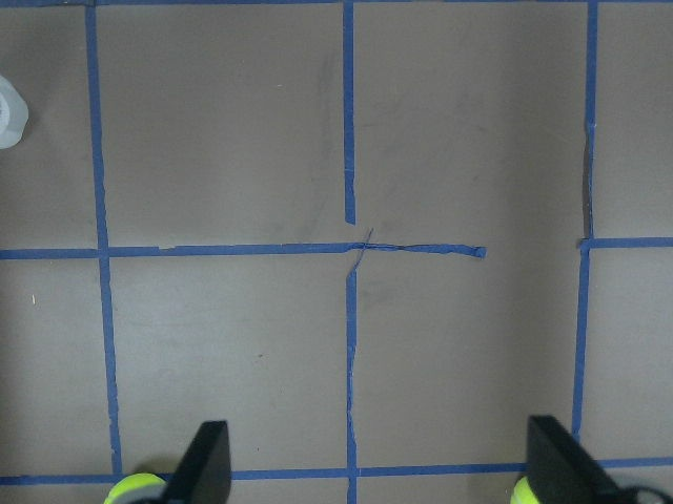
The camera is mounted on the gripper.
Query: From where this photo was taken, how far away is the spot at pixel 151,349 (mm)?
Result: 491
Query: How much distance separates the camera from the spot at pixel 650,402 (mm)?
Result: 511
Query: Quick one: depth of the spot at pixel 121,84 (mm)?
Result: 463
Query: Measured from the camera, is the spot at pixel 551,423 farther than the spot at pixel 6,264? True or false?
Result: False.
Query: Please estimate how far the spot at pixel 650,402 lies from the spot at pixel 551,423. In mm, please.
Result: 472
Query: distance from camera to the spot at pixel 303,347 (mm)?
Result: 495
